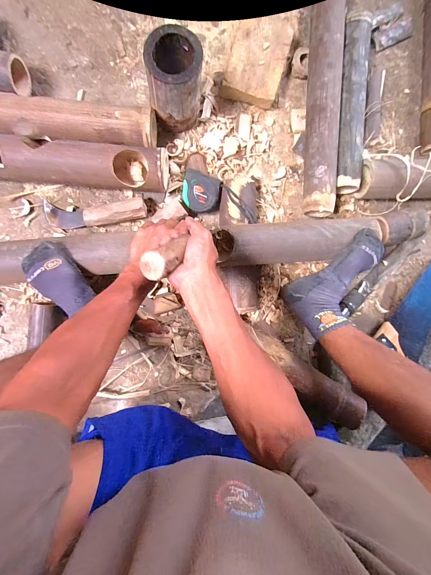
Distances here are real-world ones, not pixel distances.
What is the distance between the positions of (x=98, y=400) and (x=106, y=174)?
497 millimetres

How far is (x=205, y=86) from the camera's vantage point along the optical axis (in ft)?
1.83

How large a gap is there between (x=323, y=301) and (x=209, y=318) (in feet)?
0.90

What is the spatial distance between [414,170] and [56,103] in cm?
72.4

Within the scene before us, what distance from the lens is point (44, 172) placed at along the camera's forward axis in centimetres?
48.9

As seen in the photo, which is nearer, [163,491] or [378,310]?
[163,491]

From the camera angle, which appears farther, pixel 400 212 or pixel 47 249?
pixel 400 212

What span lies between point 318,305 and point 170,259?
31.9cm

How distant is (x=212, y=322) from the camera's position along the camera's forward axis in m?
0.35

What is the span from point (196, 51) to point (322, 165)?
29.6cm

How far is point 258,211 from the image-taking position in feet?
1.96

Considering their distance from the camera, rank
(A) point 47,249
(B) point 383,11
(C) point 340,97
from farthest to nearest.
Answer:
(B) point 383,11
(C) point 340,97
(A) point 47,249

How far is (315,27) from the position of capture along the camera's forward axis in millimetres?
517

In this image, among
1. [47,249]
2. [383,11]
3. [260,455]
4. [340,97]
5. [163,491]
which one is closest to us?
[163,491]

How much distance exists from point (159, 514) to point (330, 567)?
12.5 cm

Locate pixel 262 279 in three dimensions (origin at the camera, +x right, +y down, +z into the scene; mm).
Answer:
(109, -19, 602)

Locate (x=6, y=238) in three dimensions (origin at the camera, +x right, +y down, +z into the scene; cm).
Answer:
(-44.5, -10.5, 55.7)

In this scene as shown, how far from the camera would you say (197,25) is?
0.56 meters

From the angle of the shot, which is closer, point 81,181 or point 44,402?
point 44,402

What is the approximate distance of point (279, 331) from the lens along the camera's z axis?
0.62 m

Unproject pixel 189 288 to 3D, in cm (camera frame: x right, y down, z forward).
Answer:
(-3.6, 0.1, 36.8)

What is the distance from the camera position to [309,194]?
0.53 meters

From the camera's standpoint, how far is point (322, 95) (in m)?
0.51
